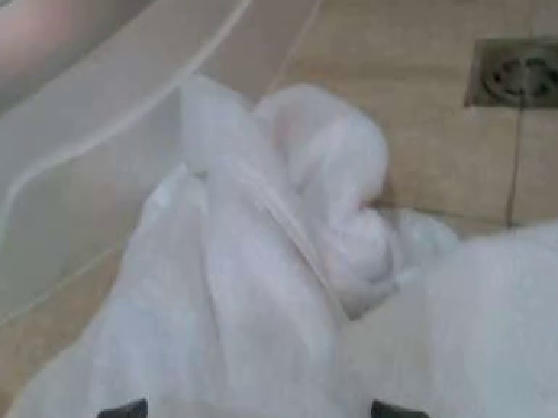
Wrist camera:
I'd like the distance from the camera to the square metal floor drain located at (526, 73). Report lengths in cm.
Around 48.1 cm.
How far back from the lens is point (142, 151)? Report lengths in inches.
Around 17.8 in.
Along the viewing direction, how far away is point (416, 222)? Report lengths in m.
Around 0.336 m.
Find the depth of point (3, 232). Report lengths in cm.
Around 40.3 cm.
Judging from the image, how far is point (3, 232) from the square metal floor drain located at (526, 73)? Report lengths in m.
Around 0.502 m.
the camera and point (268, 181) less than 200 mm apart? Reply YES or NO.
NO.
